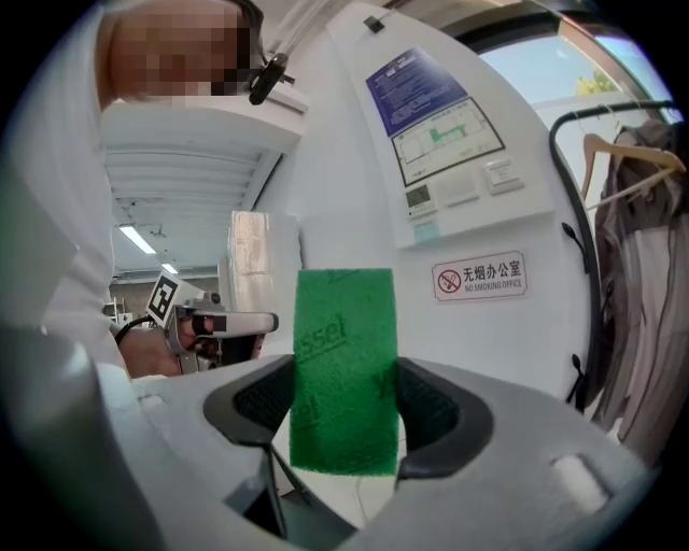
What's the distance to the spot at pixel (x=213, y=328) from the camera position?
~15.8 cm
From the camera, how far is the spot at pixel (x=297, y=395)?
~8.7 cm
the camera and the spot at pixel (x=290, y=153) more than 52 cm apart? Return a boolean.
true
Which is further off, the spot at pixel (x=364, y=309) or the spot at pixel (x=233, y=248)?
the spot at pixel (x=233, y=248)
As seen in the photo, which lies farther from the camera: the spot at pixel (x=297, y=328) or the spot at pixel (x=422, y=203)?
the spot at pixel (x=422, y=203)
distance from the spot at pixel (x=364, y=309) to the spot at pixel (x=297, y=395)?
~7.0 cm
